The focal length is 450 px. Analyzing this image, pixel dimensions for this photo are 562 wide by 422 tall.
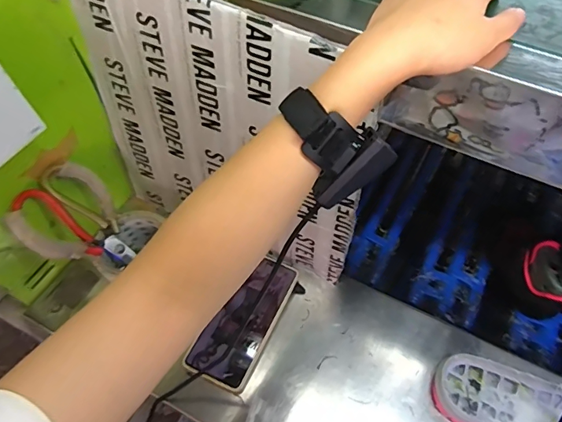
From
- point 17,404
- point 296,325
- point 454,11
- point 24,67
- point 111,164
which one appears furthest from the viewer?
point 111,164

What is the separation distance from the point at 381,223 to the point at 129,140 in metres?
0.387

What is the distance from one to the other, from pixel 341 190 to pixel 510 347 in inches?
16.06

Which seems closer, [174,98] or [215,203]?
[215,203]

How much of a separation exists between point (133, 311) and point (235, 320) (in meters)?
0.296

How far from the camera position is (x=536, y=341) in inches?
23.22

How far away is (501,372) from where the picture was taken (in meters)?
0.503

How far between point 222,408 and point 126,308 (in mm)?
288

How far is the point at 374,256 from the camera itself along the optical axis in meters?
0.665

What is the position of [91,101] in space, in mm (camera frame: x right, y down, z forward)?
(-227, -132, 566)

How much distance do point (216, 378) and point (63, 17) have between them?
0.427 m

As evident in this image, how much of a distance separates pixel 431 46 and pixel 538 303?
1.546ft

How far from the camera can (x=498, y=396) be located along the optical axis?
0.488 metres

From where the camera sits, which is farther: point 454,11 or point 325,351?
point 325,351

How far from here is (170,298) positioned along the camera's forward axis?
0.293 meters

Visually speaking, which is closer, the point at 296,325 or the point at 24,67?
the point at 24,67

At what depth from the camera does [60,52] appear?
510 millimetres

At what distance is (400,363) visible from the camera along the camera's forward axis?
20.99 inches

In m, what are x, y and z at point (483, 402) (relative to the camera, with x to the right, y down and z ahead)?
(0.231, 0.218, 0.487)

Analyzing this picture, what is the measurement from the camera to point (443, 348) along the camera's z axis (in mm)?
549

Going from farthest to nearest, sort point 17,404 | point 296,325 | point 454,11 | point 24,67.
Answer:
point 296,325 > point 24,67 > point 454,11 > point 17,404

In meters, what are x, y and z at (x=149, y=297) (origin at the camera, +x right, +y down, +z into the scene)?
(-0.082, 0.055, 0.291)

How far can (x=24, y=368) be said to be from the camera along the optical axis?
10.58 inches
